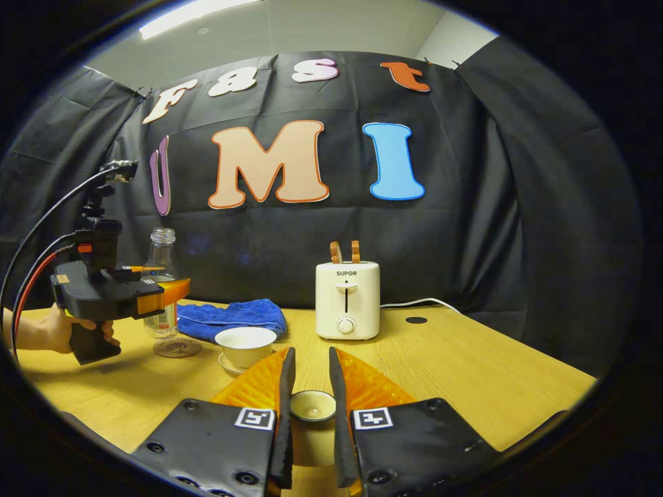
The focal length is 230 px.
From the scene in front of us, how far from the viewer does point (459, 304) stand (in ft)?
2.035

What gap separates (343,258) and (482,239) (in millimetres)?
454

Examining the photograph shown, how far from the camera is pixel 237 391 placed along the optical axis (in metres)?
0.075

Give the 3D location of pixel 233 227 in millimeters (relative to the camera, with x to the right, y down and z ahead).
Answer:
(-309, -77, 643)

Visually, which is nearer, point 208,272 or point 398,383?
point 398,383

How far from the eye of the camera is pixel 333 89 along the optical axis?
0.635 meters

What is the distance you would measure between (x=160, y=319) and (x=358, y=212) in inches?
22.40

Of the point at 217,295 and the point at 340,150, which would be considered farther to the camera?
the point at 217,295

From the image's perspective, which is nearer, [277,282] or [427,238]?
[427,238]

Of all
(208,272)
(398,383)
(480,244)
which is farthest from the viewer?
(208,272)

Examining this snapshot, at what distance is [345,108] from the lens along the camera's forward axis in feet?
2.074

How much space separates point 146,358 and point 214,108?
38.65 inches

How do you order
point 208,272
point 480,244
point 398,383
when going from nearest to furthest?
point 398,383 < point 480,244 < point 208,272

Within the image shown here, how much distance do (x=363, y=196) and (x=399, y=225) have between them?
5.64 inches

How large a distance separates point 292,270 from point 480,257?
0.602 m

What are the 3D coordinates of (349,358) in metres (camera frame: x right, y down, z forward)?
(0.012, 0.076, 0.119)

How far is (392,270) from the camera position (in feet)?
2.083

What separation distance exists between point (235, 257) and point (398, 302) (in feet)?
1.779

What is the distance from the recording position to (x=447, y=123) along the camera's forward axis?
0.610 meters

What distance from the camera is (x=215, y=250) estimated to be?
0.658 meters

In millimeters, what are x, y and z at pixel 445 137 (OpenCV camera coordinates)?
(409, -444, 610)

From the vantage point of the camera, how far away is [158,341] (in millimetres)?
310

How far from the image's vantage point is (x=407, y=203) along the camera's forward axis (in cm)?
62.1
